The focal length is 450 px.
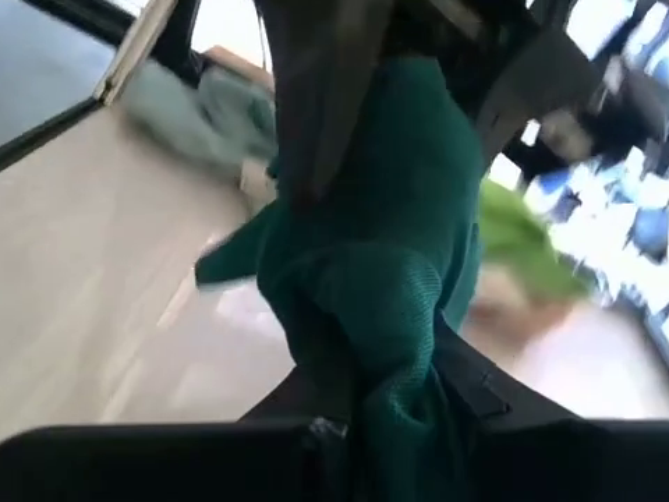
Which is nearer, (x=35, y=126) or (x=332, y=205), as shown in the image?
(x=332, y=205)

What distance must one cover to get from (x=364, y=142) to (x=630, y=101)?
11.6cm

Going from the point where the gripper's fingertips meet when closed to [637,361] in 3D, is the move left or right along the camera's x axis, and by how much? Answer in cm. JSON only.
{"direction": "right", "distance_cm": 36.8}

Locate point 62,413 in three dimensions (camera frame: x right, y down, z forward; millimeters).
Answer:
(-135, 80, 224)

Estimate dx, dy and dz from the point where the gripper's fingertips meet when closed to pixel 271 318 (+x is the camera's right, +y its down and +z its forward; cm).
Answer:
(-5.8, 3.0, 21.9)

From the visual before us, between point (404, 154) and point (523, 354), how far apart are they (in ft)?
1.343

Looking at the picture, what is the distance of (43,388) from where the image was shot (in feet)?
0.748

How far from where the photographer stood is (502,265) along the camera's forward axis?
0.405 metres

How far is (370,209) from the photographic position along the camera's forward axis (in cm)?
9.8

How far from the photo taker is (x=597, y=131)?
6.39 inches

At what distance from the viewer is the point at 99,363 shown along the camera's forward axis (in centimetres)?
25.0

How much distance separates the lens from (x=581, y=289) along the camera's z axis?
0.396 m

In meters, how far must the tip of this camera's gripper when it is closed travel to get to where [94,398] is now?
0.196

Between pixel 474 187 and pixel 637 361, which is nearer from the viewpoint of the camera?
pixel 474 187

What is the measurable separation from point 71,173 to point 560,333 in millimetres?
509

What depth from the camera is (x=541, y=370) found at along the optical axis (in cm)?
44.4

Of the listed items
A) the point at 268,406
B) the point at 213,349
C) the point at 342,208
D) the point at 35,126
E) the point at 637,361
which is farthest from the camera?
the point at 637,361

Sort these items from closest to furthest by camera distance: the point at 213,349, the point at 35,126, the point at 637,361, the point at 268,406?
the point at 268,406 → the point at 213,349 → the point at 35,126 → the point at 637,361

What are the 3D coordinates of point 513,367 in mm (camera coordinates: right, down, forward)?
(170, 111, 426)

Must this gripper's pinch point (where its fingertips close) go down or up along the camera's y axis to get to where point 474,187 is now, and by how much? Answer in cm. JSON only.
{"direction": "up", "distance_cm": 3.4}

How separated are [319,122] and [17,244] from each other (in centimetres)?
26.1

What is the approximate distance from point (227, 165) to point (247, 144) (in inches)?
1.09

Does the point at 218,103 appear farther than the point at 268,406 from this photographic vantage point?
Yes

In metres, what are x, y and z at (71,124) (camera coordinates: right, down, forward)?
(-0.211, -0.102, 0.366)

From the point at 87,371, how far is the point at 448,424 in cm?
23.4

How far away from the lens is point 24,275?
0.862 feet

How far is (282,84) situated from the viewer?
3.86 inches
